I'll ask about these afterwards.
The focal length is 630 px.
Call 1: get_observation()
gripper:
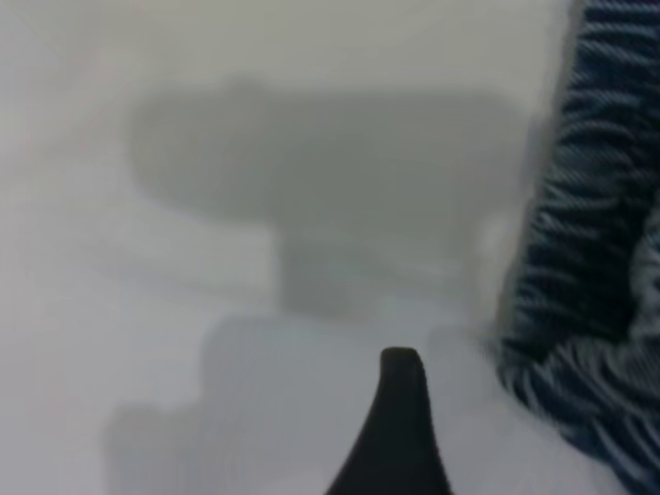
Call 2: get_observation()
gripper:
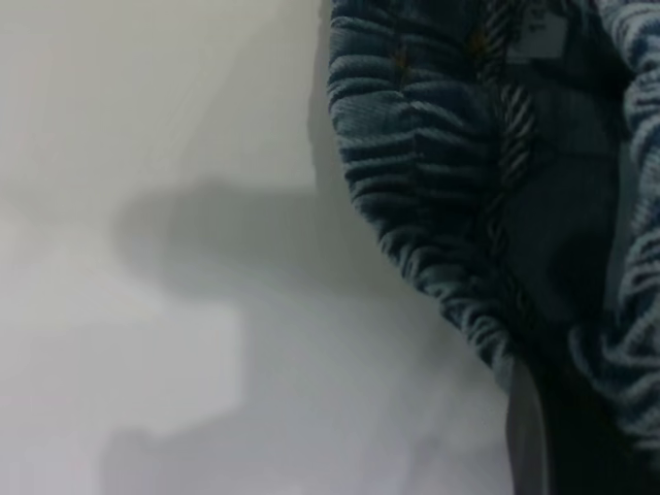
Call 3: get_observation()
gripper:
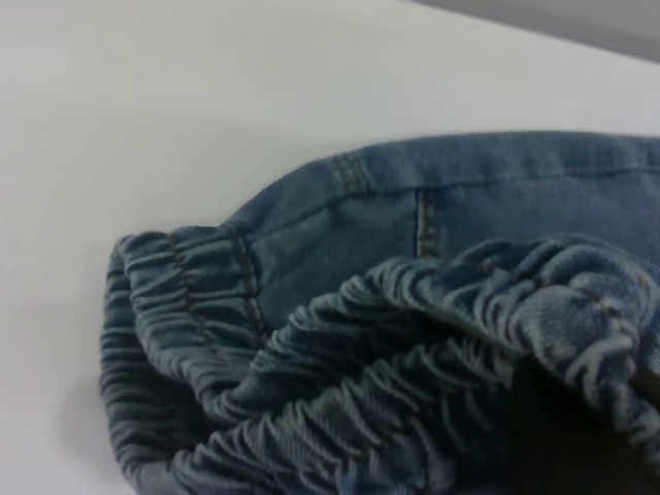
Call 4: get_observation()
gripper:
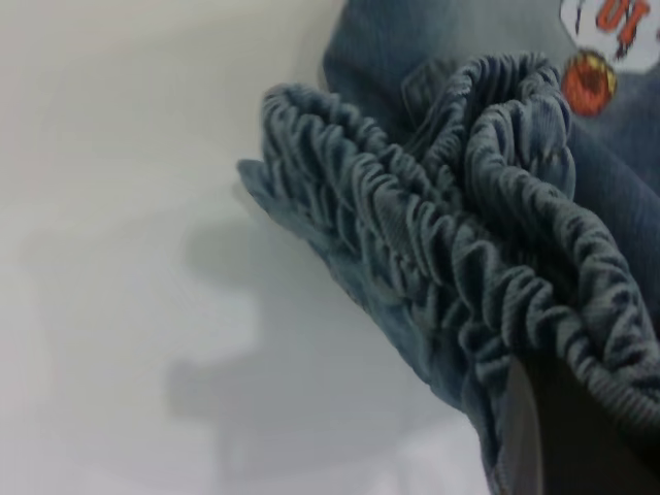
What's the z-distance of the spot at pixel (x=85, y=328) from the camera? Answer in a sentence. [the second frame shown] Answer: The camera sees the spot at pixel (x=85, y=328) at a depth of 17.2 cm.
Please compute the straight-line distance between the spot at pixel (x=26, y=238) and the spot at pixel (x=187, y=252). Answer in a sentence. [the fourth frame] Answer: The 3D distance between the spot at pixel (x=26, y=238) and the spot at pixel (x=187, y=252) comes to 7.5 cm.
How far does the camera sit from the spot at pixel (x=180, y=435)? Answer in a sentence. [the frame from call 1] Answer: In camera coordinates, the spot at pixel (x=180, y=435) has a depth of 14.7 cm.
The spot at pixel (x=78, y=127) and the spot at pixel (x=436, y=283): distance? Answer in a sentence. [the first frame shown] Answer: Between the spot at pixel (x=78, y=127) and the spot at pixel (x=436, y=283), the distance is 8.9 cm.
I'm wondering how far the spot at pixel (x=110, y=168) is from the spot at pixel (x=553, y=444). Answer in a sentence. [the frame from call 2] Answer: The distance from the spot at pixel (x=553, y=444) to the spot at pixel (x=110, y=168) is 13.4 cm.
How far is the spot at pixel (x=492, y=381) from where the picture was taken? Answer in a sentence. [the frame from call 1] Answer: From the look of it, the spot at pixel (x=492, y=381) is 15.8 cm from the camera.
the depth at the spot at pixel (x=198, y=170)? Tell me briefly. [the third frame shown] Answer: The depth of the spot at pixel (x=198, y=170) is 25.6 cm.
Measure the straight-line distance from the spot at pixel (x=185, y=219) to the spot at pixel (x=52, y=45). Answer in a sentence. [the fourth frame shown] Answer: The direct distance between the spot at pixel (x=185, y=219) and the spot at pixel (x=52, y=45) works out to 10.9 cm.
